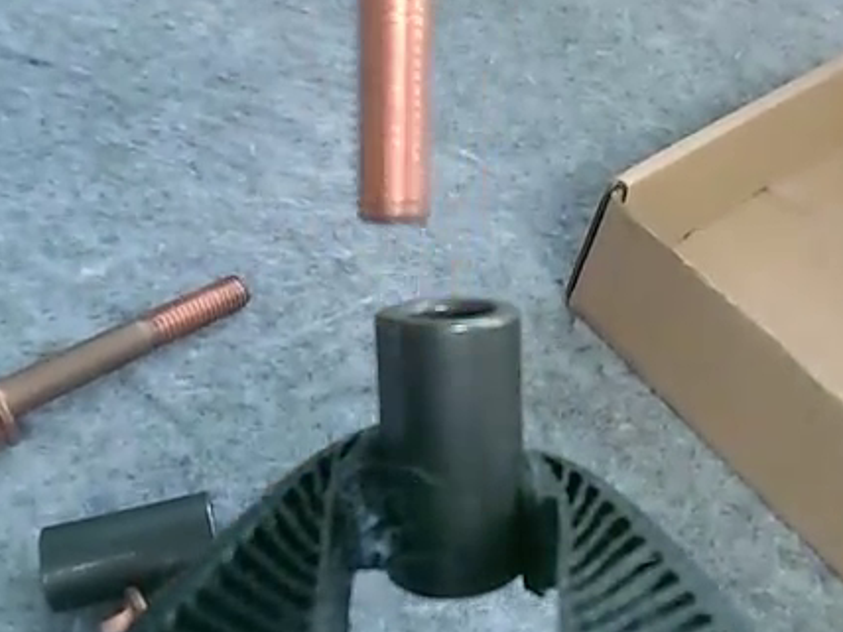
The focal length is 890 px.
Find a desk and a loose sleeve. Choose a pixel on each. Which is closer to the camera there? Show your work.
Desk: at (91, 113), depth ≈ 27.8 cm
Loose sleeve: at (130, 552), depth ≈ 18.5 cm
Compare the depths: 18.5 < 27.8
Answer: loose sleeve
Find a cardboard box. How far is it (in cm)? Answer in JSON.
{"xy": [739, 331], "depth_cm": 21.5}
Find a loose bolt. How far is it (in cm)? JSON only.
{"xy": [91, 355], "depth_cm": 21.5}
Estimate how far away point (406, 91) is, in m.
0.099
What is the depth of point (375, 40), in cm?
9.8
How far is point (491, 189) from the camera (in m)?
0.293
